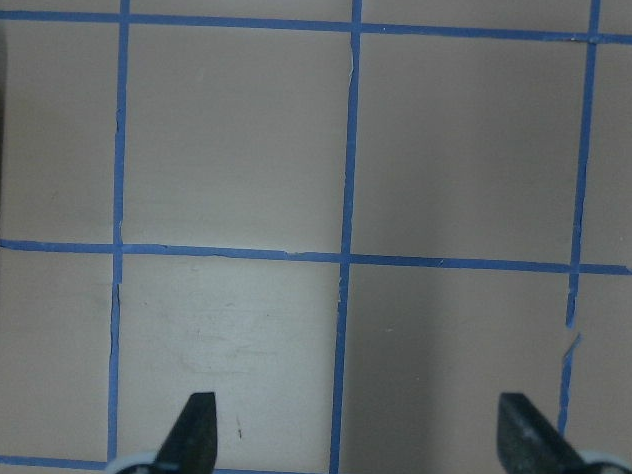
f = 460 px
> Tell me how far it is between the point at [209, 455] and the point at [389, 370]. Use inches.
14.9 inches
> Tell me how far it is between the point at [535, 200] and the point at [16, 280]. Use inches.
21.8 inches
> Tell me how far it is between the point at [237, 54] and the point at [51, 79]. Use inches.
7.7 inches
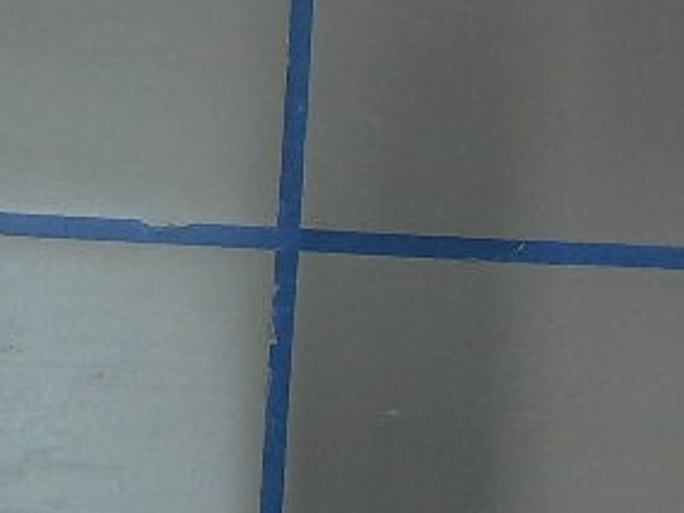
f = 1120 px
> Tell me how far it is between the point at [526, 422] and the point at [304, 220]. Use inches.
5.2 inches
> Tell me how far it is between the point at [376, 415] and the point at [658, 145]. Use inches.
6.7 inches
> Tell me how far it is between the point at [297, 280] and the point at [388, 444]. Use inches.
3.3 inches
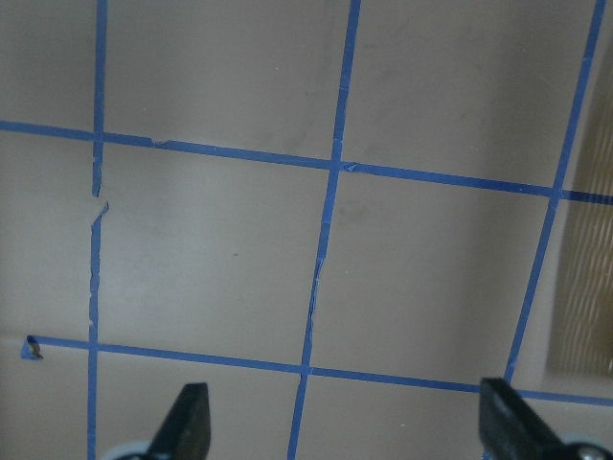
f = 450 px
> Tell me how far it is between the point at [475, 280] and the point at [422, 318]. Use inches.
2.8 inches
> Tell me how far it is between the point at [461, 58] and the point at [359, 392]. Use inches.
15.1 inches
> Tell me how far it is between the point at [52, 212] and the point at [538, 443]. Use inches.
19.6 inches
